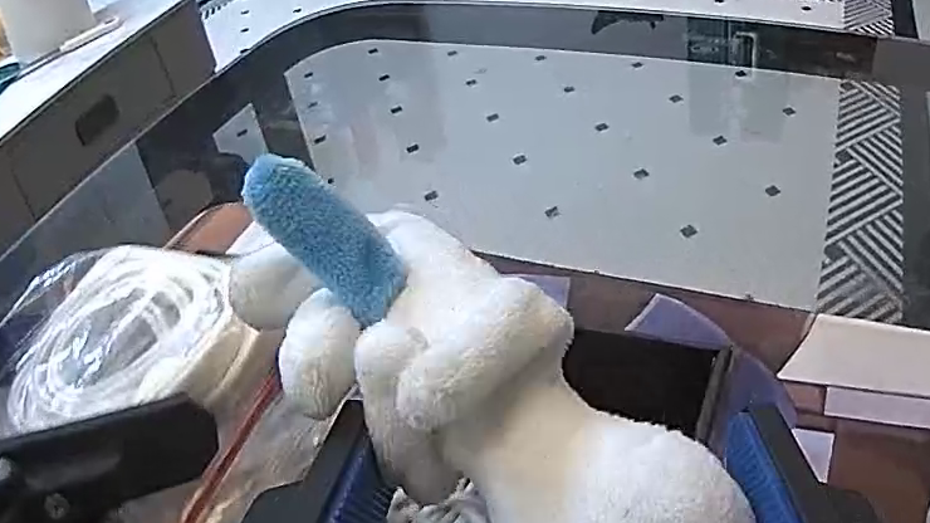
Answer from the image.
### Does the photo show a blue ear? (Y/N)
Y.

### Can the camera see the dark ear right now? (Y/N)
N.

